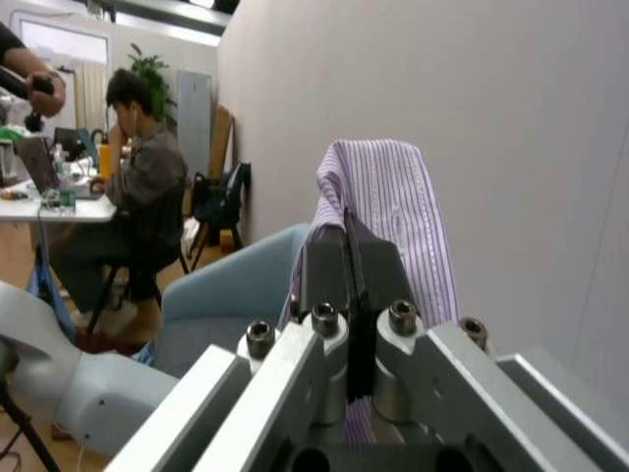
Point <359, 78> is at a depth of 49.7 in.
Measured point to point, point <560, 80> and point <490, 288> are 13.4 in apart.
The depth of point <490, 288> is 28.5 in.
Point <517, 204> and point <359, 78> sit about 30.2 in from each other.
